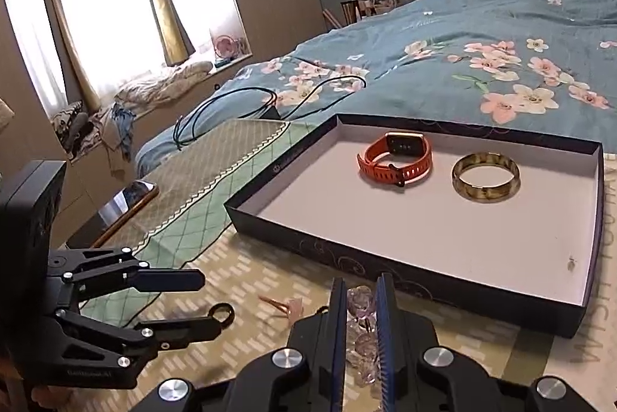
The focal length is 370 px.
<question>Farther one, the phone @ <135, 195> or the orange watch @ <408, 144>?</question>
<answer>The phone.</answer>
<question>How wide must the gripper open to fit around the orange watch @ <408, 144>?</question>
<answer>7.1 cm.</answer>
